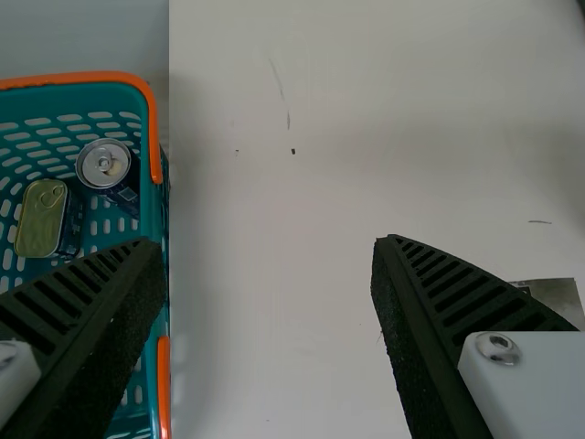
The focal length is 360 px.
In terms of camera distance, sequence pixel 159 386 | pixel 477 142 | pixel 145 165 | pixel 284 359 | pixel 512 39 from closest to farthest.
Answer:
pixel 159 386
pixel 145 165
pixel 284 359
pixel 477 142
pixel 512 39

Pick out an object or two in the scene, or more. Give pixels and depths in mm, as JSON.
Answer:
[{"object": "tin", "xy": [42, 219], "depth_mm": 441}]

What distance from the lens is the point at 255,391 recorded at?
1.011 feet

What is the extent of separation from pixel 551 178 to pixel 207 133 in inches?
14.20

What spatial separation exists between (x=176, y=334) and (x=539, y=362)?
1.011ft

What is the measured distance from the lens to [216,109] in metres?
0.381

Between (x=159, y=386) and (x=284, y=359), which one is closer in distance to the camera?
(x=159, y=386)

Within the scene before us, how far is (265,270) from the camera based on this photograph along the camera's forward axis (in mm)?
336

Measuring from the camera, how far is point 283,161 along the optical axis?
36.6cm

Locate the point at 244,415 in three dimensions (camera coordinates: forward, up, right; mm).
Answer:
(303, -173, -41)

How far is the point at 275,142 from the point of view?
1.219 feet

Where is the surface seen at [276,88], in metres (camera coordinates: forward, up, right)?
(0.389, 0.137, -0.018)

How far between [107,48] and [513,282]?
57.4cm

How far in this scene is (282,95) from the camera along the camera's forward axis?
387 mm

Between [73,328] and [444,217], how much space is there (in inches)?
13.39

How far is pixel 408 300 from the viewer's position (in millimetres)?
88

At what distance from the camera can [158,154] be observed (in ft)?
0.985

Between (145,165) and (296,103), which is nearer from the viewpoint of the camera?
(145,165)
